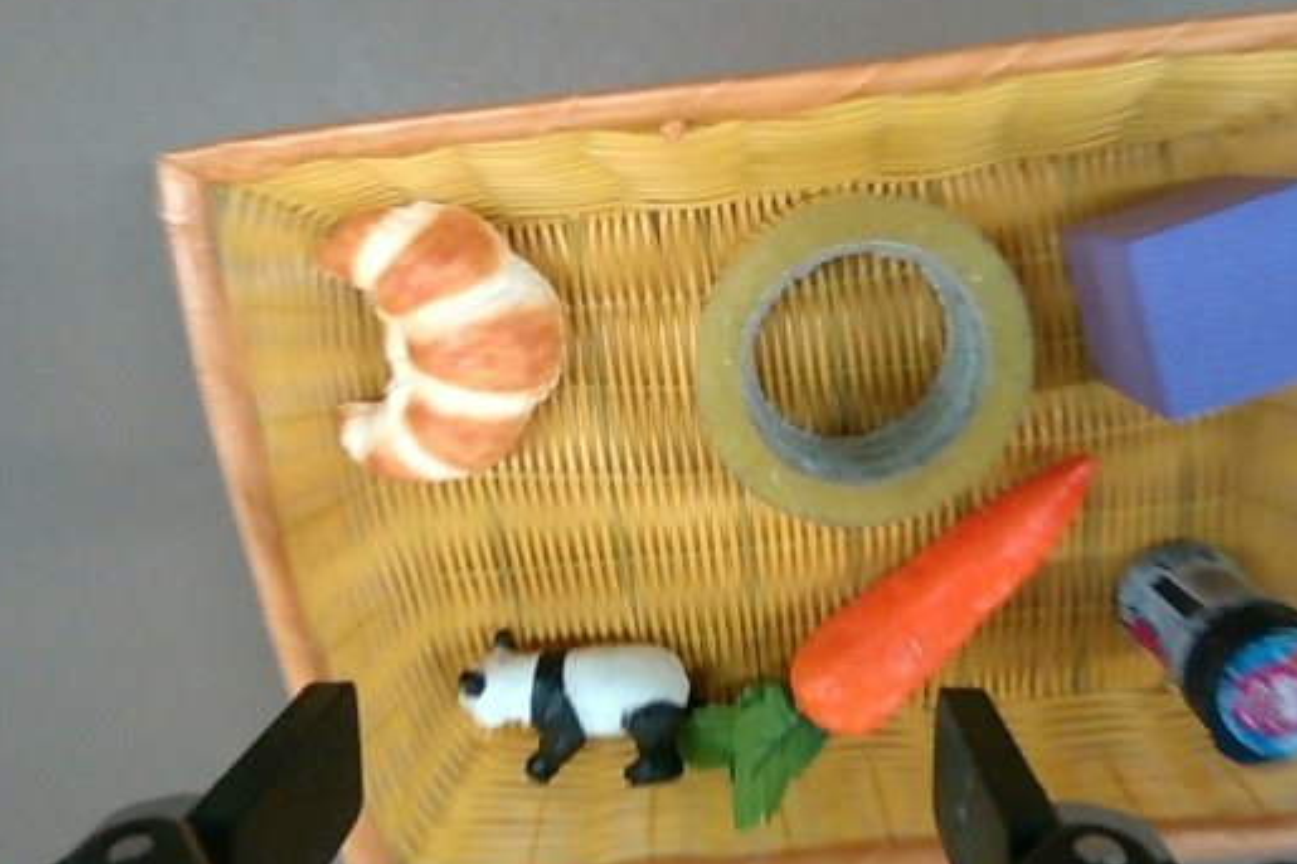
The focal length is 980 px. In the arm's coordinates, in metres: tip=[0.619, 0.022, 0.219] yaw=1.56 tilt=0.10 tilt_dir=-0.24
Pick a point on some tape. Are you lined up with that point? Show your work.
Tape: pixel (905, 467)
Where the gripper would land: (694, 432)
Offset right in the image ≈ 0.074 m
Offset up in the image ≈ -0.003 m
Image right, in the arm's axes = (cos(yaw), sin(yaw)) = (cos(1.56), sin(1.56)) = (0.011, 1.000)
Image up, in the arm's axes = (-sin(yaw), cos(yaw)) = (-1.000, 0.011)
Move = offset right * image right + offset up * image up = 0.074 * (0.011, 1.000) + (-0.003) * (-1.000, 0.011) = (0.004, 0.074) m
Goal = tip + move = (0.619, 0.022) + (0.004, 0.074) = (0.623, 0.096) m
Distance to move = sqrt(0.004^2 + 0.074^2) = 0.074 m
Lined up (within 0.02 m)? 0.074 >= 0.02, so no
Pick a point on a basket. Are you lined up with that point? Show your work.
Basket: pixel (613, 530)
Where the gripper would land: (694, 432)
Offset right in the image ≈ -0.033 m
Offset up in the image ≈ -0.039 m
Image right, in the arm's axes = (cos(yaw), sin(yaw)) = (cos(1.56), sin(1.56)) = (0.011, 1.000)
Image up, in the arm's axes = (-sin(yaw), cos(yaw)) = (-1.000, 0.011)
Move = offset right * image right + offset up * image up = -0.033 * (0.011, 1.000) + (-0.039) * (-1.000, 0.011) = (0.039, -0.033) m
Goal = tip + move = (0.619, 0.022) + (0.039, -0.033) = (0.658, -0.011) m
Distance to move = sqrt(0.039^2 + (-0.033)^2) = 0.051 m
Lined up (within 0.02 m)? 0.051 >= 0.02, so no
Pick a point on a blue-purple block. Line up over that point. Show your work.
Blue-purple block: pixel (1207, 283)
Where the gripper would land: (694, 432)
Offset right in the image ≈ 0.163 m
Offset up in the image ≈ 0.061 m
Image right, in the arm's axes = (cos(yaw), sin(yaw)) = (cos(1.56), sin(1.56)) = (0.011, 1.000)
Image up, in the arm's axes = (-sin(yaw), cos(yaw)) = (-1.000, 0.011)
Move = offset right * image right + offset up * image up = 0.163 * (0.011, 1.000) + 0.061 * (-1.000, 0.011) = (-0.059, 0.164) m
Goal = tip + move = (0.619, 0.022) + (-0.059, 0.164) = (0.560, 0.186) m
Distance to move = sqrt((-0.059)^2 + 0.164^2) = 0.174 m
Already lined up (within 0.02 m)? 0.174 >= 0.02, so no
